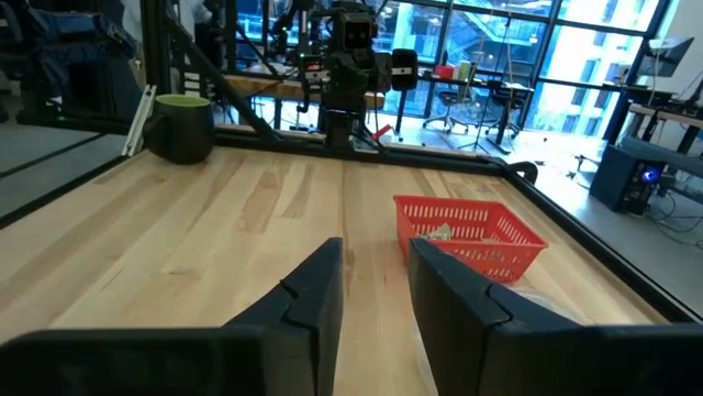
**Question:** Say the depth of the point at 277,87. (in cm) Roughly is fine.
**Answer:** Around 168 centimetres.

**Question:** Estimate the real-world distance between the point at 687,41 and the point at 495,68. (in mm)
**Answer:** About 1514 millimetres apart.

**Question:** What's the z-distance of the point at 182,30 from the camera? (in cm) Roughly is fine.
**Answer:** 67 centimetres from the camera.

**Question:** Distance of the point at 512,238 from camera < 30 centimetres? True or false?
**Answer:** False.

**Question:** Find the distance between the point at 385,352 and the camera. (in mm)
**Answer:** Looks like 294 millimetres.

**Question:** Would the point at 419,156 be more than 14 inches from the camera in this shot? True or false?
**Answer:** True.

